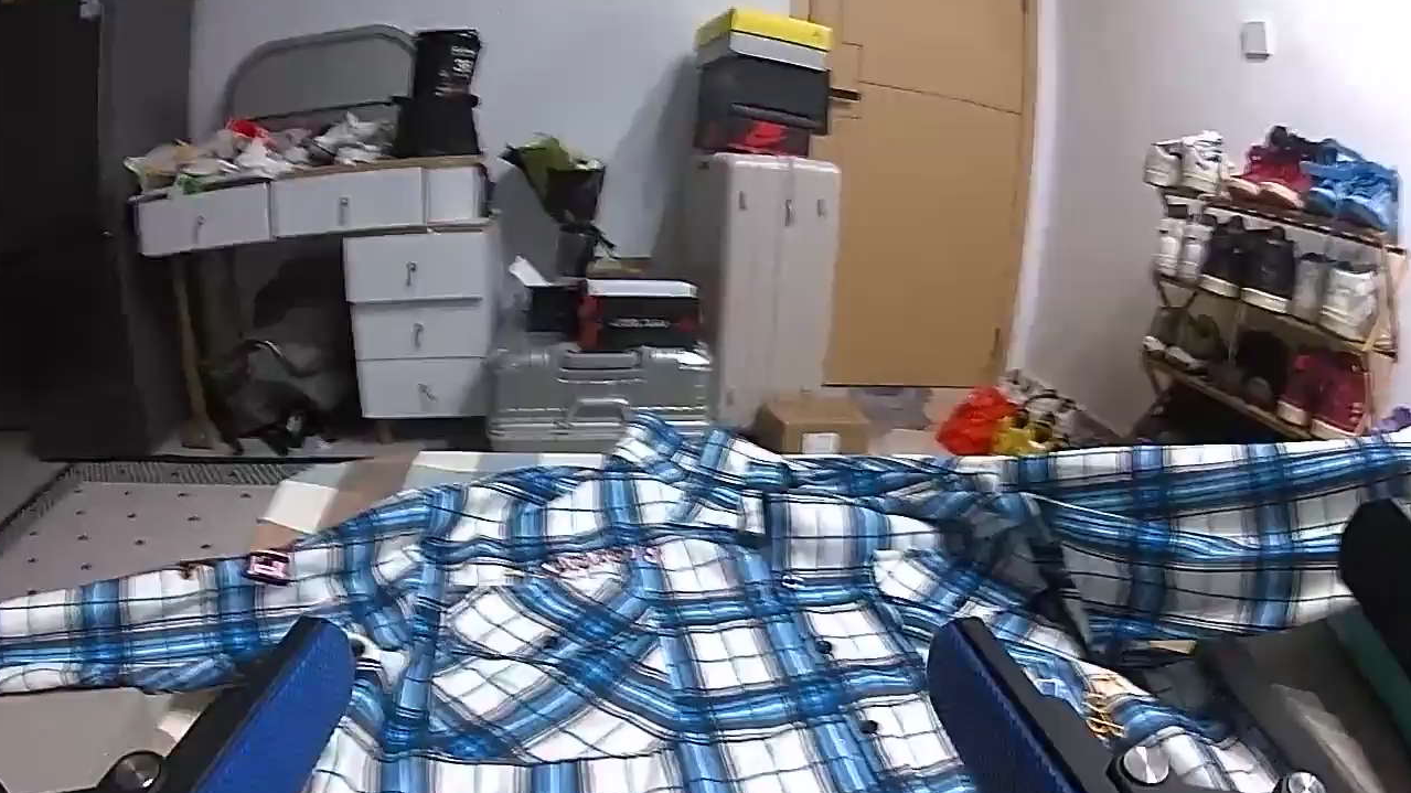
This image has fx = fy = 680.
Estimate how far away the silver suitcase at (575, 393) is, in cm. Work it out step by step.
Actual size ≈ 44.0 cm
Edges: (492, 391), (709, 398)
Apparent size = √((709 - 492)² + (398 - 391)²) = 217 px
Distance from the camera = focal length · actual size / apparent size = 680 · 44.0 / 217 = 137.9 cm
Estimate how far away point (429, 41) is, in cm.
131.1
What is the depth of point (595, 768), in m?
0.331
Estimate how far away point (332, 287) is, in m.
1.692
